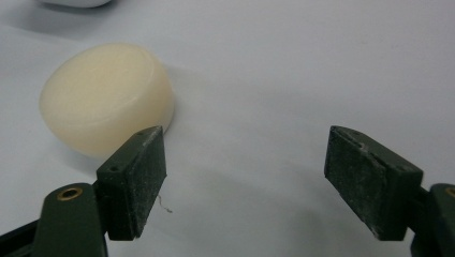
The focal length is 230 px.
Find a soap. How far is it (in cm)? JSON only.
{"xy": [107, 96], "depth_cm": 11.1}
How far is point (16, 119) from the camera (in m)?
0.158
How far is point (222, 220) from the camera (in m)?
0.107
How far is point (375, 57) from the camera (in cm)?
14.8
